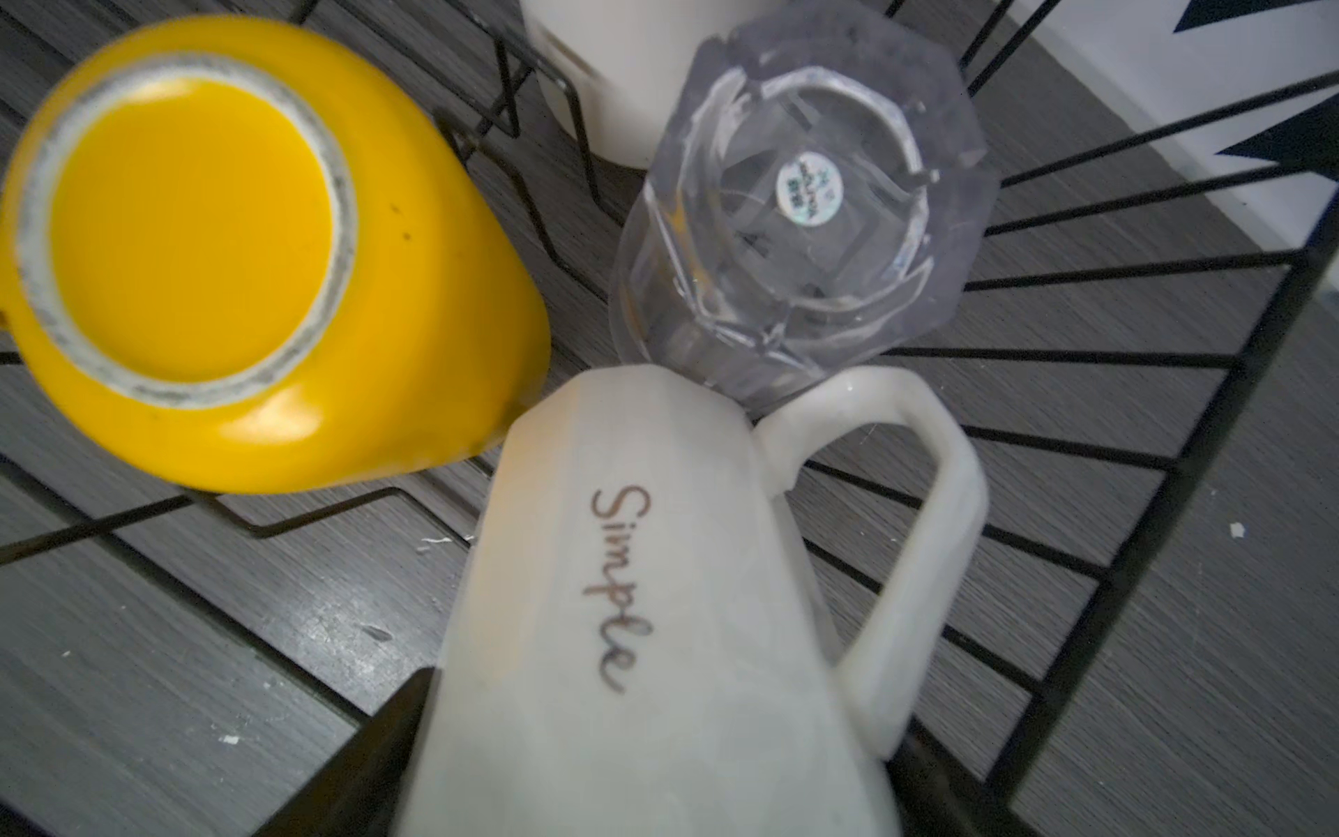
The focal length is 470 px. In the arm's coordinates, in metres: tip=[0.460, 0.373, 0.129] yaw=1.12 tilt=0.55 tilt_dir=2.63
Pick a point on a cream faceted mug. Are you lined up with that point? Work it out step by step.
Cream faceted mug: pixel (638, 617)
Going straight down, the gripper lands at: (638, 571)
Gap right in the picture: about -0.002 m
Gap up in the picture: about 0.023 m (as if seen from straight overhead; perspective puts the point's pixel below the landing spot)
Picture right, in the arm's axes = (cos(yaw), sin(yaw)) = (cos(1.12), sin(1.12)) = (0.436, 0.900)
Picture up, in the arm's axes = (-sin(yaw), cos(yaw)) = (-0.900, 0.436)
Move = gap right * picture right + gap up * picture up = -0.002 * (0.436, 0.900) + 0.023 * (-0.900, 0.436) = (-0.022, 0.008) m
Target = tip + move = (0.460, 0.373) + (-0.022, 0.008) = (0.438, 0.381) m
Length of the move = sqrt((-0.022)^2 + 0.008^2) = 0.023 m
Lined up (within 0.02 m)? 0.023 >= 0.02, so no
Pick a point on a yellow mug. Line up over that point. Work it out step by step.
Yellow mug: pixel (217, 247)
Going straight down, the gripper lands at: (638, 571)
Gap right in the picture: about -0.064 m
Gap up in the picture: about 0.071 m
Picture right, in the arm's axes = (cos(yaw), sin(yaw)) = (cos(1.12), sin(1.12)) = (0.436, 0.900)
Picture up, in the arm's axes = (-sin(yaw), cos(yaw)) = (-0.900, 0.436)
Move = gap right * picture right + gap up * picture up = -0.064 * (0.436, 0.900) + 0.071 * (-0.900, 0.436) = (-0.092, -0.027) m
Target = tip + move = (0.460, 0.373) + (-0.092, -0.027) = (0.368, 0.346) m
Length of the move = sqrt((-0.092)^2 + (-0.027)^2) = 0.096 m
Lined up before the move (within 0.02 m)? 0.096 >= 0.02, so no
